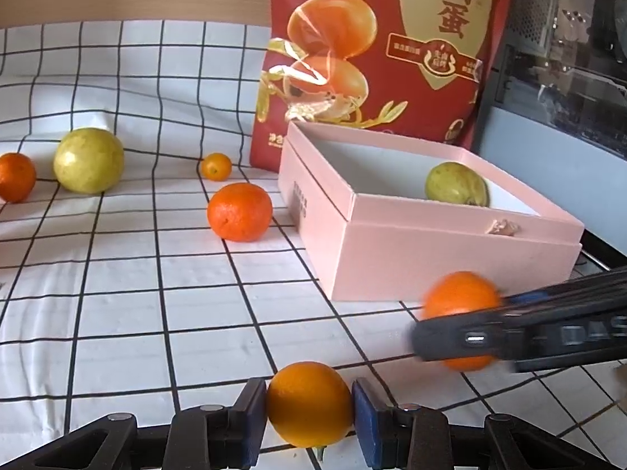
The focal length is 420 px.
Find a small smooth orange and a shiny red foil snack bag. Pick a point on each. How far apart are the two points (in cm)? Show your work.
Small smooth orange: pixel (309, 404), depth ≈ 13.3 cm
Shiny red foil snack bag: pixel (389, 30), depth ≈ 36.1 cm
Gap in the image plane ≈ 31.0 cm
Depth gap = 36.1 - 13.3 = 22.8 cm
Total distance = √(gap in the image plane² + depth gap²) = √(31.0² + 22.8²) = 38.5 cm
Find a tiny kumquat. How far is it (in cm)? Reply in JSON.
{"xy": [216, 165], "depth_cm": 39.0}
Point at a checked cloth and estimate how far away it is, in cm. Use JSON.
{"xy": [80, 322], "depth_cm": 19.9}
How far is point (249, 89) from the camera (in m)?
0.46
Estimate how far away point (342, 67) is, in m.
0.38
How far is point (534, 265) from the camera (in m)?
0.27
